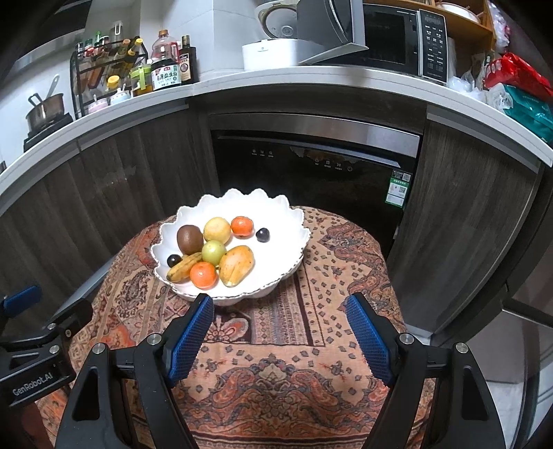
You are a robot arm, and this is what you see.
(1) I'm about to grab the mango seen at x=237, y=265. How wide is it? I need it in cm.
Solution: 5.1 centimeters.
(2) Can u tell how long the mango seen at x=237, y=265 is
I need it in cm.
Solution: 7.3 centimeters.
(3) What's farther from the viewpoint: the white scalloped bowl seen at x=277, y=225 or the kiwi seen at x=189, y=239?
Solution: The white scalloped bowl.
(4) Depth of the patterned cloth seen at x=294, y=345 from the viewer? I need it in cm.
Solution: 26.9 centimeters.
